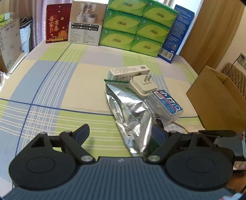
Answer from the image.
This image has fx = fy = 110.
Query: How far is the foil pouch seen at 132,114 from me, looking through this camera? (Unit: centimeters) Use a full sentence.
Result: The foil pouch seen at 132,114 has a depth from the camera of 20.5 centimeters.
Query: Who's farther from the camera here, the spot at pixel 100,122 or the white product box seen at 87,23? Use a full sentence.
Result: Of the spot at pixel 100,122 and the white product box seen at 87,23, the one sitting further away is the white product box seen at 87,23.
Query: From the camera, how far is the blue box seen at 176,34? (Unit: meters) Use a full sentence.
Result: The range from the camera to the blue box seen at 176,34 is 0.397 meters.
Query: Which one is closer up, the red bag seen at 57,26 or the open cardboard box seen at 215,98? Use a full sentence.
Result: Of the red bag seen at 57,26 and the open cardboard box seen at 215,98, the lower depth value goes to the open cardboard box.
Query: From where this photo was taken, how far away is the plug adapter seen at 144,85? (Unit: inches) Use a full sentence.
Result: The depth of the plug adapter seen at 144,85 is 11.0 inches.
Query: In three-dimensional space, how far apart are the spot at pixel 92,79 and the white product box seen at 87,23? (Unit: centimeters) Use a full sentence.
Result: The distance separating the spot at pixel 92,79 and the white product box seen at 87,23 is roughly 23.8 centimeters.
